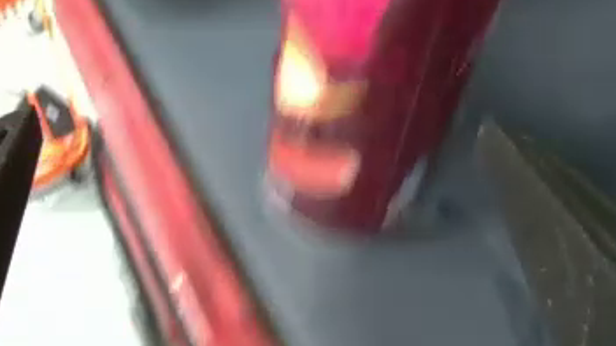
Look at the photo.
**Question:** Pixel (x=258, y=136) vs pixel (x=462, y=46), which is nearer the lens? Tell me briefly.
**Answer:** From the camera's viewpoint, the closer of pixel (x=258, y=136) and pixel (x=462, y=46) is pixel (x=462, y=46).

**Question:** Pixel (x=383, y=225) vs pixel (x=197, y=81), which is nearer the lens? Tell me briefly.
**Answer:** From the camera's viewpoint, the closer of pixel (x=383, y=225) and pixel (x=197, y=81) is pixel (x=383, y=225).

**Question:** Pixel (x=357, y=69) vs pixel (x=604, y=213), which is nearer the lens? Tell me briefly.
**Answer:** From the camera's viewpoint, the closer of pixel (x=357, y=69) and pixel (x=604, y=213) is pixel (x=604, y=213).

